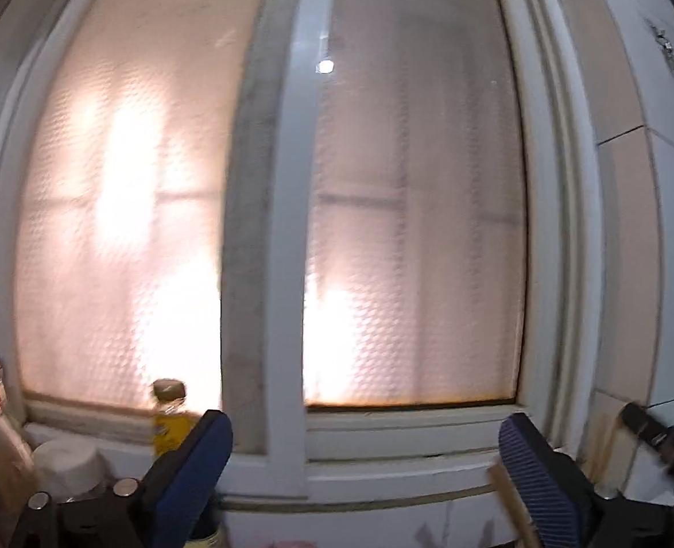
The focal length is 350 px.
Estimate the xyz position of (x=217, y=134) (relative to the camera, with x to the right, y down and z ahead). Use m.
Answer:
(-0.131, -0.154, 0.348)

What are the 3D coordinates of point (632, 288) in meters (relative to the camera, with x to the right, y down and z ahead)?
(0.345, 0.005, 0.308)

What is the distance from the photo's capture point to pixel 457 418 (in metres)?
0.403

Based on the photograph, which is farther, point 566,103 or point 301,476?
point 566,103

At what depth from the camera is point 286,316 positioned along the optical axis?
31.4 centimetres

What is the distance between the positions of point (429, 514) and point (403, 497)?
3.7 centimetres

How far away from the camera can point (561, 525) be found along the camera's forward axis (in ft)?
0.168

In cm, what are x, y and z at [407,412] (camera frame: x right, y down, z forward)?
(8.7, 17.1, 41.0)

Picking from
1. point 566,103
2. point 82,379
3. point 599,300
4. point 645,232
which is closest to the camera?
point 645,232

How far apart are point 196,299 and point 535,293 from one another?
0.421m

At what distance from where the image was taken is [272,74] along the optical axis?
331 mm

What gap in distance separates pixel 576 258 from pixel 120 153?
0.576m

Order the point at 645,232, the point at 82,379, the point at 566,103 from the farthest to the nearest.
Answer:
1. the point at 566,103
2. the point at 82,379
3. the point at 645,232

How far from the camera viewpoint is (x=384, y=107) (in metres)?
0.434

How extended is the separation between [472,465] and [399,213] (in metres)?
0.318

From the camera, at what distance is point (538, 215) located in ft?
1.387

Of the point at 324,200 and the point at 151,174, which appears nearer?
the point at 151,174

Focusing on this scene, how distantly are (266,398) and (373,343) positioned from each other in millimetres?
159

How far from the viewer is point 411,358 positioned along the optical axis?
424mm

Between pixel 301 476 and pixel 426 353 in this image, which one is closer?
pixel 301 476

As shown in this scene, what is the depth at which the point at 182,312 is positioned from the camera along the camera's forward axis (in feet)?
1.133

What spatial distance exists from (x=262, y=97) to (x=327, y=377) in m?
0.327

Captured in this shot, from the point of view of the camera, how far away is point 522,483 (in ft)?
0.244
